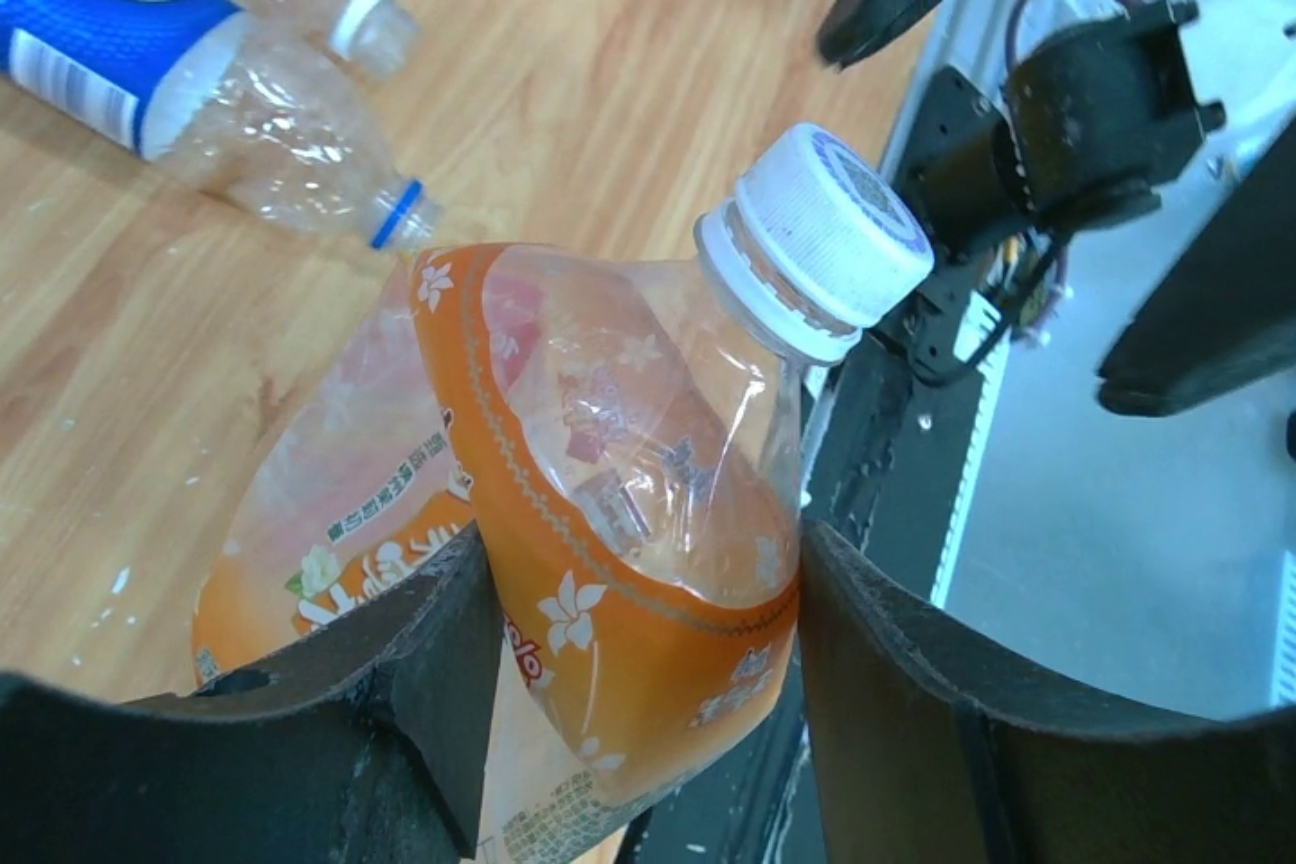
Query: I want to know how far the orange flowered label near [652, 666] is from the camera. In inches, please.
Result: That's 4.5 in.
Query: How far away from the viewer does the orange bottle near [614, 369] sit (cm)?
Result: It's roughly 12.1 cm from the lens.
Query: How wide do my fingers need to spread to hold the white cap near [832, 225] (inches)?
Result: 1.1 in
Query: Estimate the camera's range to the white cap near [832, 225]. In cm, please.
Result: Its depth is about 10.1 cm.
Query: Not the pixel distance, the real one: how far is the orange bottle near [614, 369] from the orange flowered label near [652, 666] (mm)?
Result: Looks like 45 mm.
